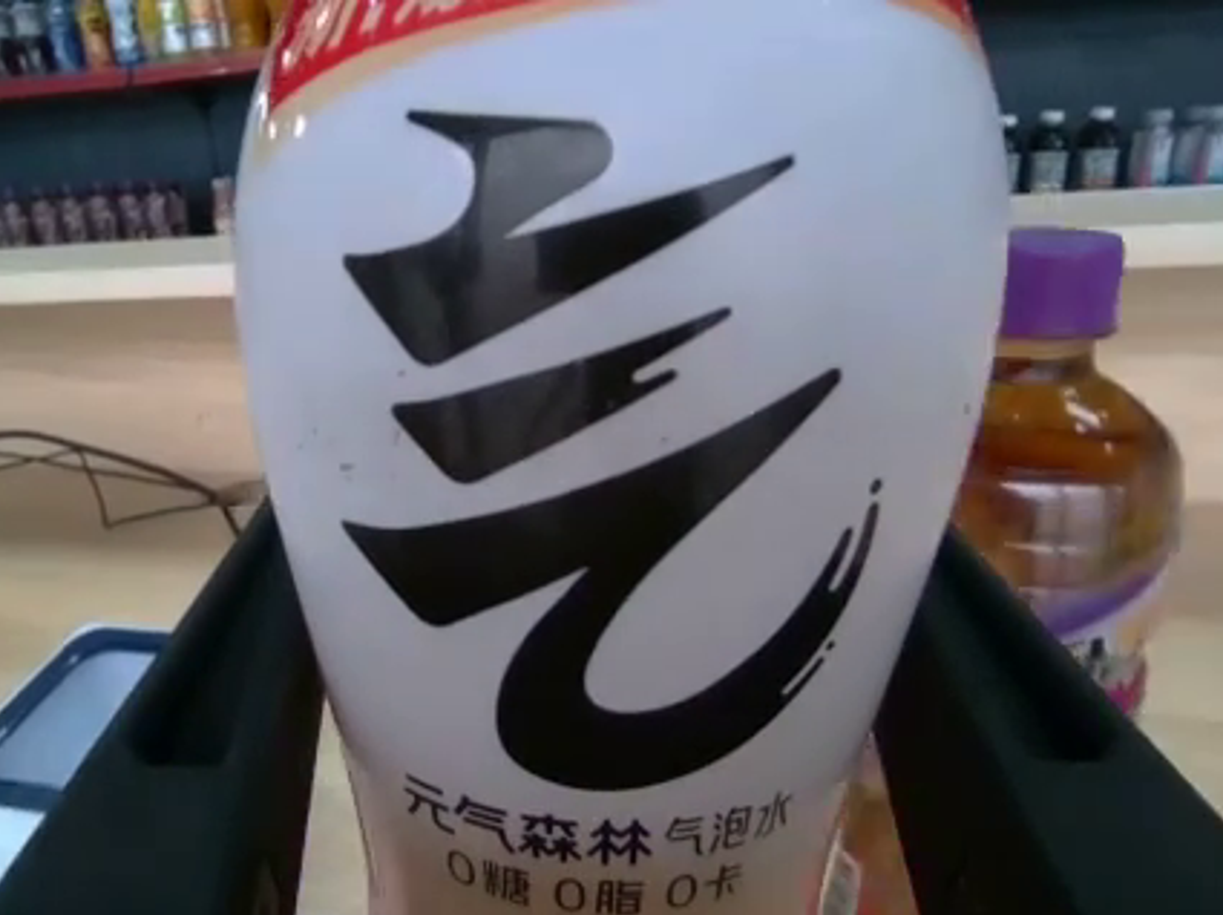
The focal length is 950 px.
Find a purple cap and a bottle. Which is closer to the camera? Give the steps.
Purple cap: at (1063, 260), depth ≈ 17.4 cm
Bottle: at (611, 574), depth ≈ 7.3 cm
Depths: 7.3 < 17.4
Closer to the camera: bottle
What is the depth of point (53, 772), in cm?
31.4
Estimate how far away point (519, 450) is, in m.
0.069
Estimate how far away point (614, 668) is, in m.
0.077
